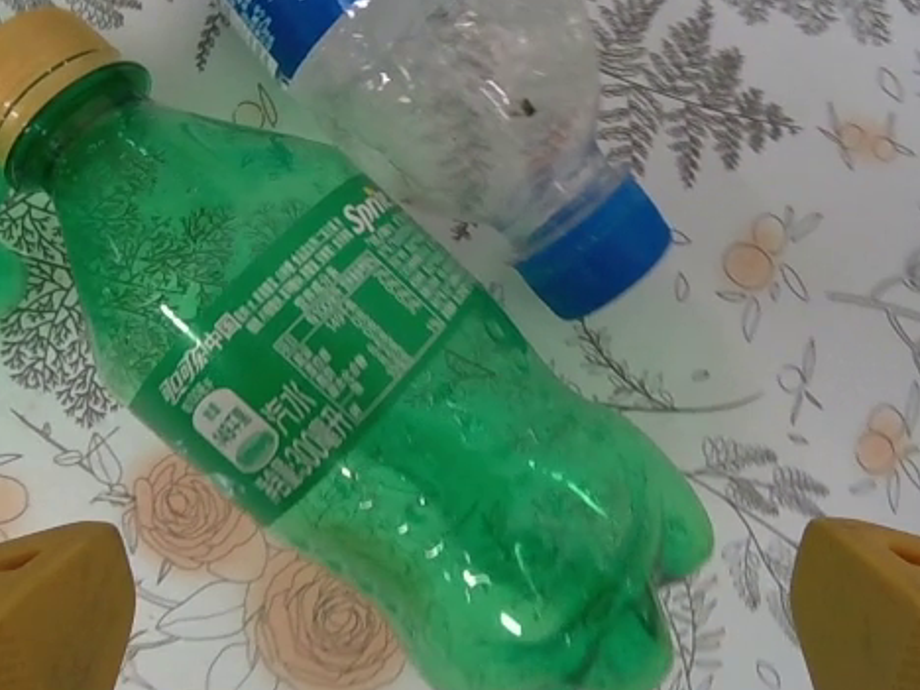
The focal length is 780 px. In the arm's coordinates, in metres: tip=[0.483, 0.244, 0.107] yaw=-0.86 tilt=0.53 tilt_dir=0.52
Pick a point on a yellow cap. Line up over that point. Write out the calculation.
Yellow cap: pixel (32, 79)
Where the gripper would land: (440, 499)
Error right in the picture: about -0.070 m
Error up in the picture: about 0.071 m
Picture right, in the arm's axes = (cos(yaw), sin(yaw)) = (cos(-0.86), sin(-0.86)) = (0.652, -0.758)
Picture up, in the arm's axes = (-sin(yaw), cos(yaw)) = (0.758, 0.652)
Move = error right * picture right + error up * picture up = -0.070 * (0.652, -0.758) + 0.071 * (0.758, 0.652) = (0.008, 0.099) m
Goal = tip + move = (0.483, 0.244) + (0.008, 0.099) = (0.491, 0.343) m
Distance to move = sqrt(0.008^2 + 0.099^2) = 0.099 m
Lined up already (within 0.02 m)? 0.099 >= 0.02, so no
